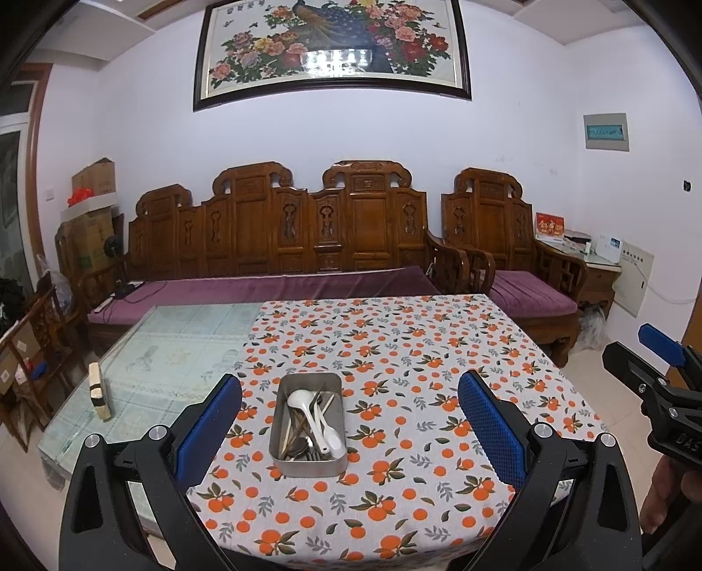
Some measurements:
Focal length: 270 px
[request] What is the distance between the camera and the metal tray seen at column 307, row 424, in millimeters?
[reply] The metal tray seen at column 307, row 424 appears at a camera distance of 460 mm.
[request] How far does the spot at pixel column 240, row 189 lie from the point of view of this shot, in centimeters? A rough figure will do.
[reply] Measured from the camera, the spot at pixel column 240, row 189 is 146 cm away.
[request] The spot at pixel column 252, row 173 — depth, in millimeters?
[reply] The spot at pixel column 252, row 173 has a depth from the camera of 1434 mm.
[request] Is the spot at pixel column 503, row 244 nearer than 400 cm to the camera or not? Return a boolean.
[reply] True
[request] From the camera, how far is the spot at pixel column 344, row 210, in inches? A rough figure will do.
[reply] The distance between the lens and the spot at pixel column 344, row 210 is 60 in.
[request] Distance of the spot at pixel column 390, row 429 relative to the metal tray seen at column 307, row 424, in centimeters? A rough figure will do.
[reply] Taking depth into account, the metal tray seen at column 307, row 424 and the spot at pixel column 390, row 429 are 15 cm apart.
